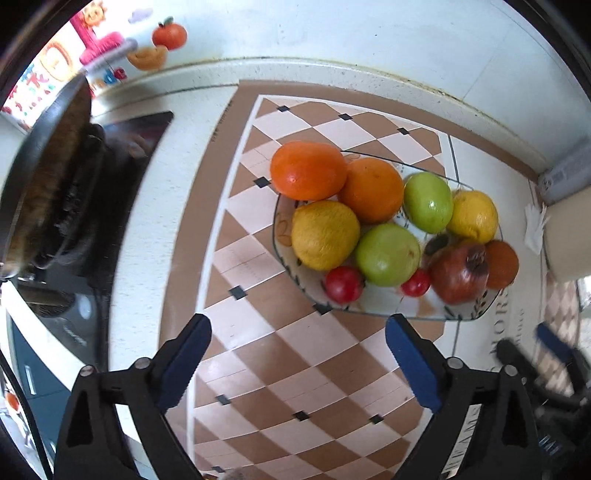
Distance from the dark pomegranate at (x=460, y=273) to the point at (x=200, y=215)?
approx. 26.2 cm
Does the point at (x=200, y=215) sit beyond the 10 cm mark from the camera?
yes
Which lies at a shorter distance from the camera: the point at (x=325, y=189) or the point at (x=365, y=381)?
the point at (x=325, y=189)
Say whether the point at (x=155, y=160) sits closer to the lens than the dark pomegranate at (x=460, y=273) does.
no
need distance the point at (x=120, y=236) to the point at (x=325, y=189)
approx. 25.8 cm
What distance separates the point at (x=212, y=230) from the camera?
approx. 22.9 cm
Report the depth value at the point at (x=120, y=236).
approx. 22.7 cm
The point at (x=345, y=99) and the point at (x=365, y=381): distance?
approx. 35.7 cm
